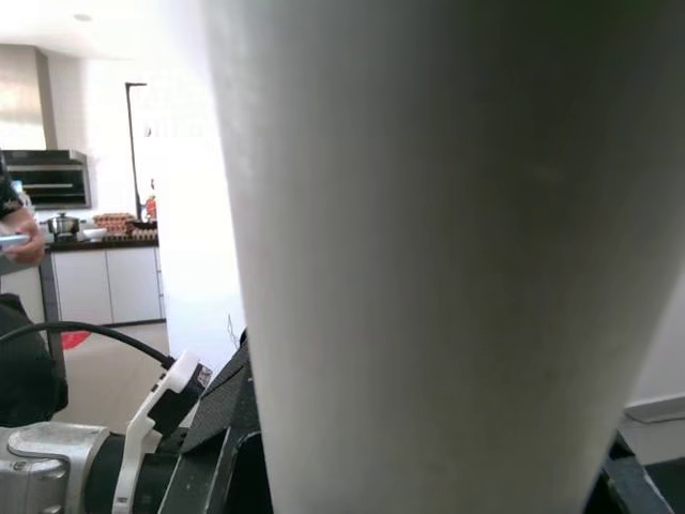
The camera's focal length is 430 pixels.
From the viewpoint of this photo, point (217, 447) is 6.4 centimeters away.
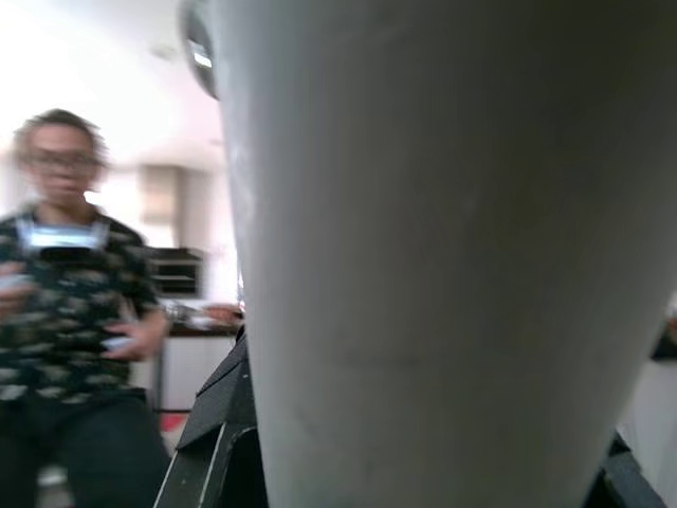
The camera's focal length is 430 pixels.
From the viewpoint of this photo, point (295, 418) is 6.2 centimeters away.
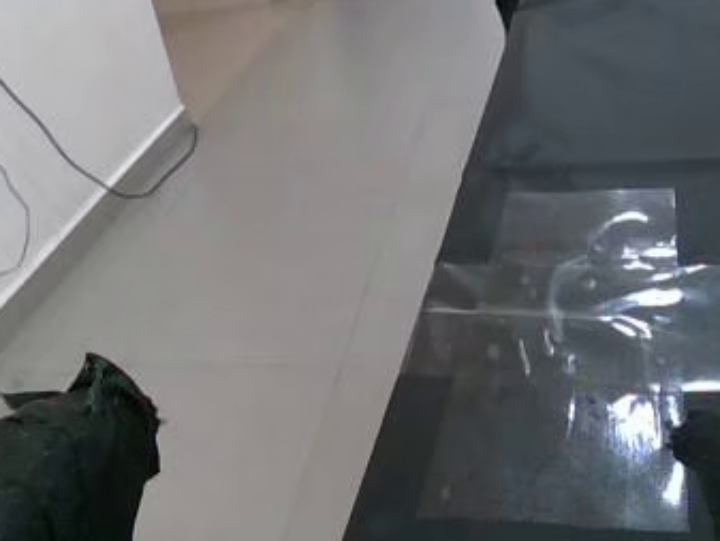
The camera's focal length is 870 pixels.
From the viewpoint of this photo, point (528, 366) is 24.9 centimeters away.
